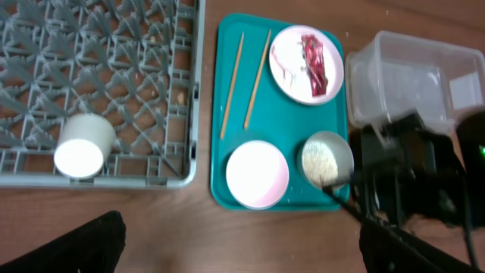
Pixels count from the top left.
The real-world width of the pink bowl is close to 11.7 cm.
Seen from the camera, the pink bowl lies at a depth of 47.3 cm.
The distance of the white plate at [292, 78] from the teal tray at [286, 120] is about 9.7 cm.
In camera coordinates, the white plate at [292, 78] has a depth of 54.7 cm.
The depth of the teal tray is 53.4 cm.
